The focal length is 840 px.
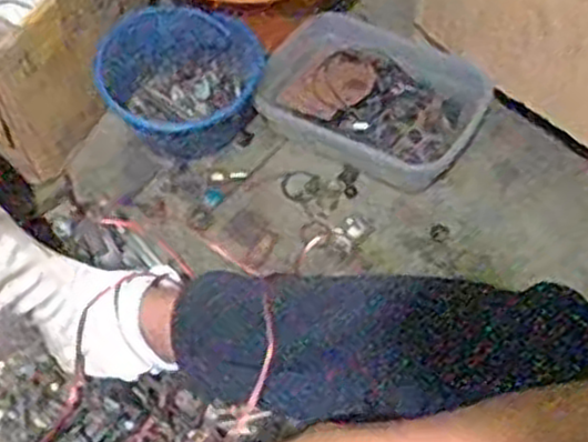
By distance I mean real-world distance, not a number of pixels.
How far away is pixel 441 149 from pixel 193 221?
0.967 ft

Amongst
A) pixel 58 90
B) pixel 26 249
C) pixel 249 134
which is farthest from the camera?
pixel 249 134

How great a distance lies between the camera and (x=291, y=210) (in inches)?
38.10

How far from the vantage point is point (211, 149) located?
1.007 metres

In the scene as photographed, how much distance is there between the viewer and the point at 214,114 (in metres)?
0.978

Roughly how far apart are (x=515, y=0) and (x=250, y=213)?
1.189ft

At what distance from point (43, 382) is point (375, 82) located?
515 mm

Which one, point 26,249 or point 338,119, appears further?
point 338,119

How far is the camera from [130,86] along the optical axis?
101.6 cm

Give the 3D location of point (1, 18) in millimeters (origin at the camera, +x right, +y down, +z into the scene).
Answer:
(-355, -245, 1013)

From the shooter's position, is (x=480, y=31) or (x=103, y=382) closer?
(x=103, y=382)

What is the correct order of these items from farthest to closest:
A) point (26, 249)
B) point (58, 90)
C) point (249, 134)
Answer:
point (249, 134), point (58, 90), point (26, 249)

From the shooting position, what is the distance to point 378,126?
0.987 m

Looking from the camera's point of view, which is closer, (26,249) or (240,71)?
(26,249)

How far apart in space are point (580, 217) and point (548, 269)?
7.7cm

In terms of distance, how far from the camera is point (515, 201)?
99.6cm

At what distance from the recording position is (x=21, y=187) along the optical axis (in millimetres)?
932

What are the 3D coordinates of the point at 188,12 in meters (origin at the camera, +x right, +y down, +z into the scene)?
(-0.124, -0.242, 0.985)

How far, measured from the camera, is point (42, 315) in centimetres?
75.7

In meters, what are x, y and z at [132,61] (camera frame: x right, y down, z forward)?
(-0.194, -0.191, 1.008)

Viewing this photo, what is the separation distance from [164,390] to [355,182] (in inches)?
12.92

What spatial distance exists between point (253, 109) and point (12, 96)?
279 mm

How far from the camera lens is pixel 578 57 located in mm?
907
